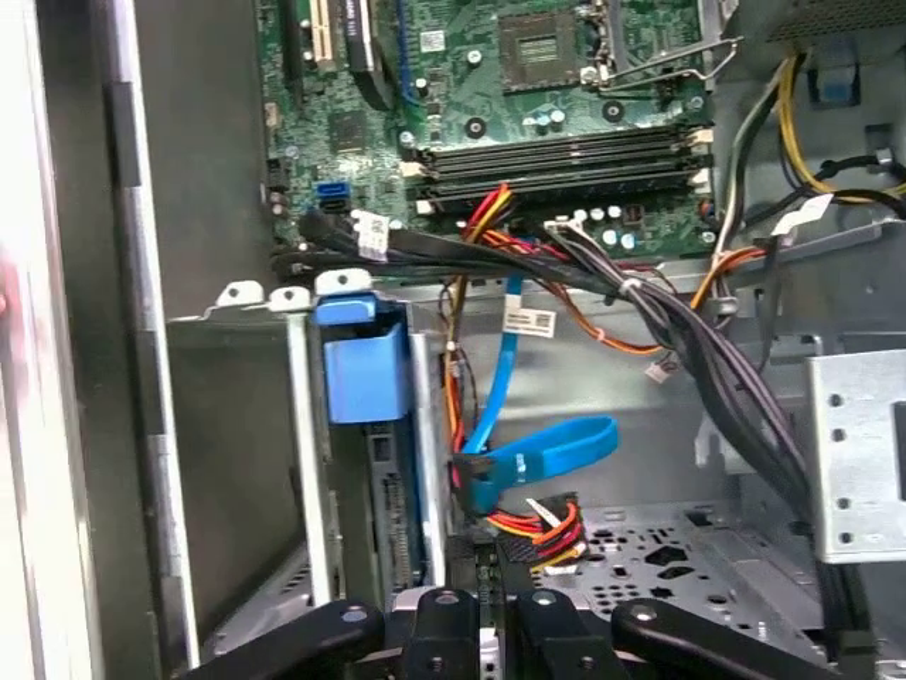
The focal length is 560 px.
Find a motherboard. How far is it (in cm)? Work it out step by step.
Location: (406, 106)
Endpoints: (266, 129), (707, 129)
Apparent size = 707 - 266 = 441 px
True size ≈ 23.8 cm
Depth = focal length * true size / apparent size = 560 * 23.8 / 441 = 30.2 cm
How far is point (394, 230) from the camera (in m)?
0.242
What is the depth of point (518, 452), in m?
0.209
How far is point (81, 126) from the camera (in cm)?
16.5
